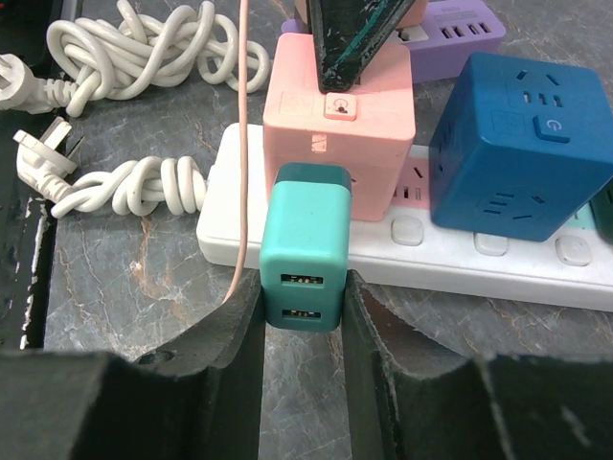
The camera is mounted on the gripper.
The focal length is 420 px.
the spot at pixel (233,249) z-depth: 8.0in.
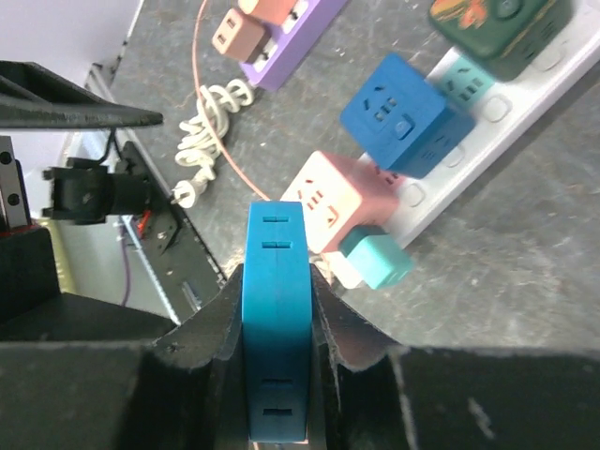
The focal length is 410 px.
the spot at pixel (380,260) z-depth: 11.6in.
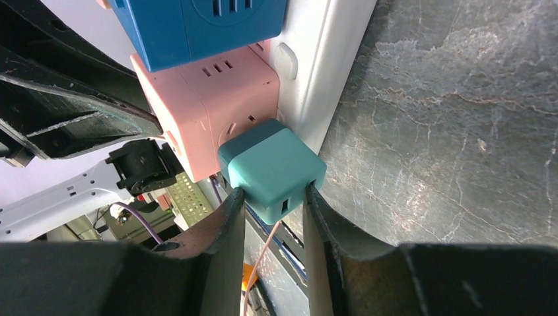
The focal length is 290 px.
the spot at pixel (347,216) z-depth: 8.6in.
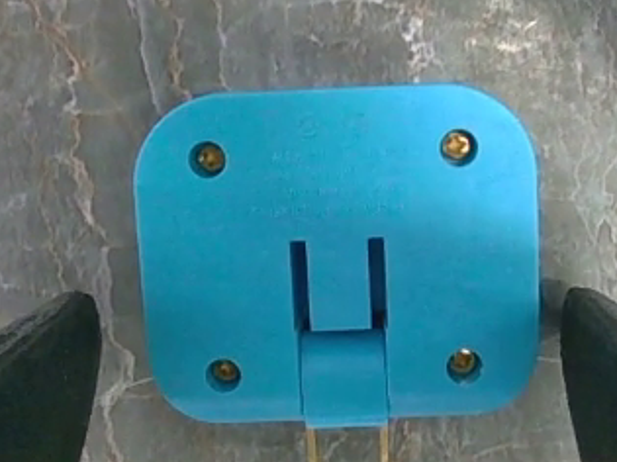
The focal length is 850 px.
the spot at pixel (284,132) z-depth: 5.3in.
